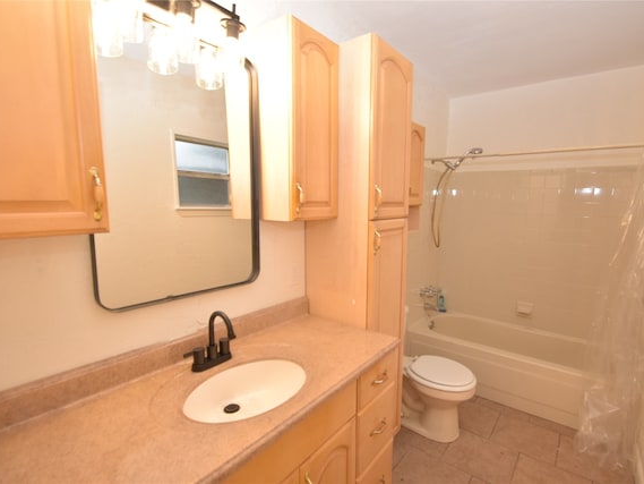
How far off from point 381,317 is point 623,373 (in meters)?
1.52

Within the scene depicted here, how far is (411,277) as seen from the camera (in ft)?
8.62

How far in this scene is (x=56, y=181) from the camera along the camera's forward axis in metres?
0.68

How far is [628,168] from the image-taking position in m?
2.22

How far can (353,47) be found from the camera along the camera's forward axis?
134 centimetres

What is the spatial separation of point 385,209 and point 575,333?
2.27 meters

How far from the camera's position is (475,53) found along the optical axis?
2.12 m

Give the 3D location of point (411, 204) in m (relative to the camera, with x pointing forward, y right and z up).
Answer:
(2.01, 0.59, 0.24)

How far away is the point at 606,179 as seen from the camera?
2308 mm

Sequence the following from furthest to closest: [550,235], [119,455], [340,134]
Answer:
1. [550,235]
2. [340,134]
3. [119,455]

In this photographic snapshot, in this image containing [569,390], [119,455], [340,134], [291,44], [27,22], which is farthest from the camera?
[569,390]

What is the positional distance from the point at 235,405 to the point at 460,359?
196cm

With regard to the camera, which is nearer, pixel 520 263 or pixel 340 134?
pixel 340 134

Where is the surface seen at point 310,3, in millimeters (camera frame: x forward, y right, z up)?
(1590, -54, 1208)

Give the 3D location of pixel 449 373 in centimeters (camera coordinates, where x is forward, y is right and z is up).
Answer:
(194, 81, -83)

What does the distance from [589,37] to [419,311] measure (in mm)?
2256

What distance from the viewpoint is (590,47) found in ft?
6.44

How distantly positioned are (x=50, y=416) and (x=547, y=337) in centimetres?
316

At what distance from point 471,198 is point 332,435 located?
8.33 feet

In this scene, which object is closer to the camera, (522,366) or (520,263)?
(522,366)

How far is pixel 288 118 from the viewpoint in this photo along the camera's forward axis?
46.4 inches

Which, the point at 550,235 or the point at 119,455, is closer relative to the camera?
the point at 119,455

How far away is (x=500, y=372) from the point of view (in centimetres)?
226
